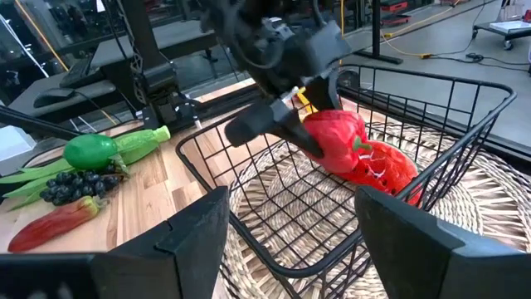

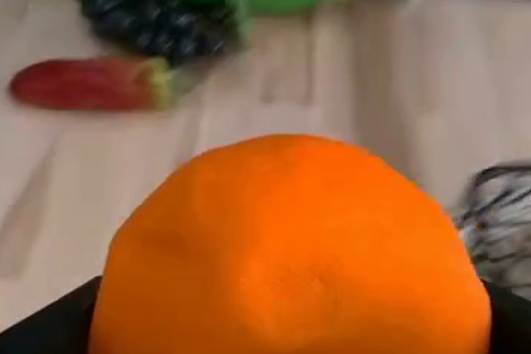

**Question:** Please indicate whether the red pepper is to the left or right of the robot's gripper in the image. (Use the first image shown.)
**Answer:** left

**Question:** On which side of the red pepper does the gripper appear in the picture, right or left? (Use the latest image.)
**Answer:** right

